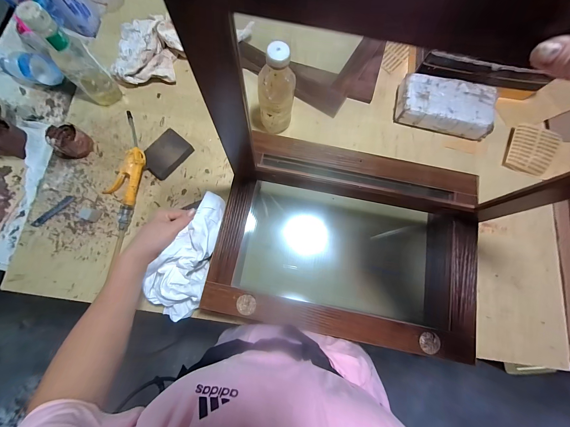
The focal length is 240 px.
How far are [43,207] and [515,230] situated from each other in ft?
3.477

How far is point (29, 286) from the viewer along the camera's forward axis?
1.634 ft

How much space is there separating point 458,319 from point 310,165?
0.380 metres

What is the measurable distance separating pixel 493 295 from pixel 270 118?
615 mm

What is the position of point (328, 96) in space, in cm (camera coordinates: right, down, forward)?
(10.1, -27.2, 56.0)

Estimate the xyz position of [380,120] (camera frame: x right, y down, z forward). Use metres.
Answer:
(0.238, -0.233, 0.602)

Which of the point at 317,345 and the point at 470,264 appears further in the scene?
the point at 470,264

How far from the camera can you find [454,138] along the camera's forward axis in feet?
1.978

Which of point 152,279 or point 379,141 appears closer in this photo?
point 152,279

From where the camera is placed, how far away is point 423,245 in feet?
1.721

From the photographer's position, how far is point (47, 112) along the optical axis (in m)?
0.603

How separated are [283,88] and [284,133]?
0.464 ft

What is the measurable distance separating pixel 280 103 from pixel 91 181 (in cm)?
46.3

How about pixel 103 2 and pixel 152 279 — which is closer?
pixel 152 279

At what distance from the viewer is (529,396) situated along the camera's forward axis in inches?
51.54

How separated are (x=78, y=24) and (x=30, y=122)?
27.5cm

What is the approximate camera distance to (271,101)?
46.0cm

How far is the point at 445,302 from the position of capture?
1.429 ft

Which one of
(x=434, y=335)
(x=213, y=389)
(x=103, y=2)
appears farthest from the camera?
(x=103, y=2)

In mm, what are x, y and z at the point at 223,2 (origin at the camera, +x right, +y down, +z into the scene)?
(-104, -359, 410)

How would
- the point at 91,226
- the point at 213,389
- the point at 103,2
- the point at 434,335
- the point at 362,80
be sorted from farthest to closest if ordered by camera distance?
the point at 103,2 → the point at 362,80 → the point at 91,226 → the point at 434,335 → the point at 213,389

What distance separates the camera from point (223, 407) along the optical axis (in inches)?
8.73

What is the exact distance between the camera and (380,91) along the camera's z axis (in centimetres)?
61.1
